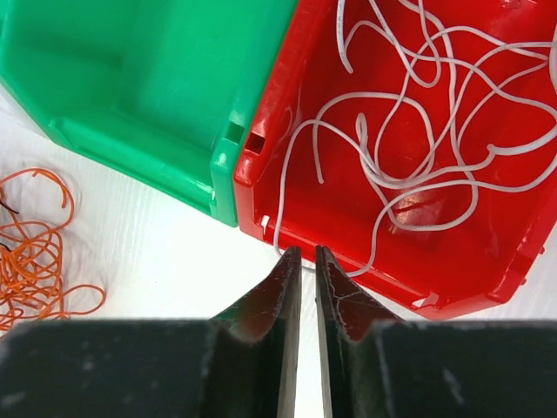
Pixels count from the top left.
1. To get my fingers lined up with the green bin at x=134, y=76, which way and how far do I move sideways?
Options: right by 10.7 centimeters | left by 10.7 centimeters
left by 10.7 centimeters
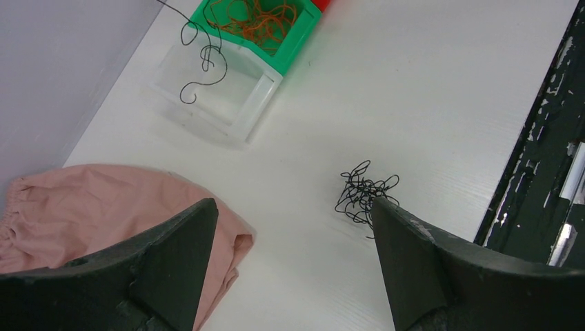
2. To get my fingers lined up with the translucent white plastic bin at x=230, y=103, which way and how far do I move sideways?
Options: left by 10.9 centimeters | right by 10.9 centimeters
left by 10.9 centimeters
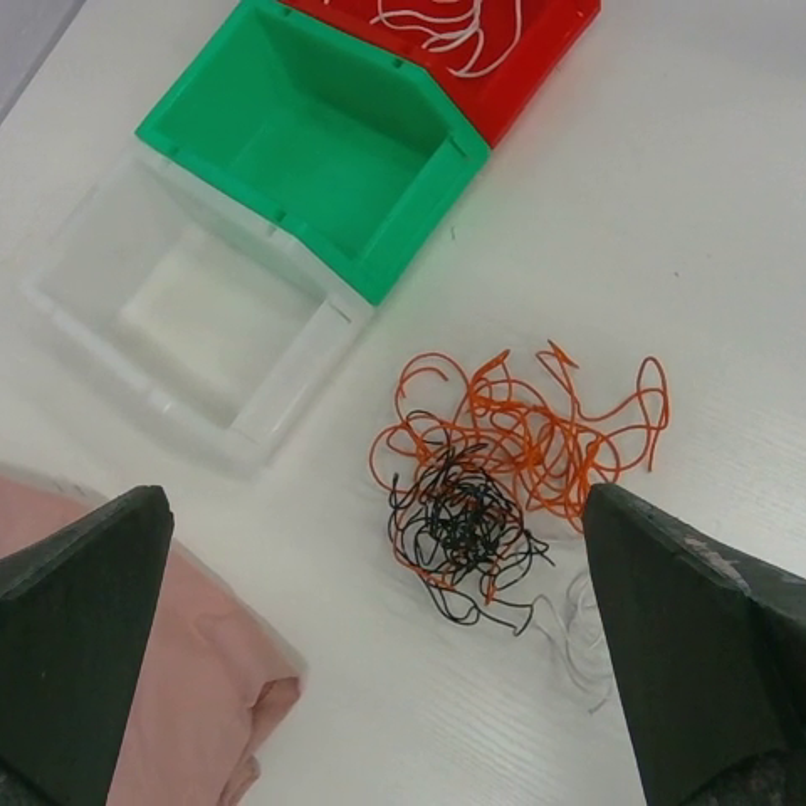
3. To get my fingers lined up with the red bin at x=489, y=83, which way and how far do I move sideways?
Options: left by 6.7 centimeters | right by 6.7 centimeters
right by 6.7 centimeters
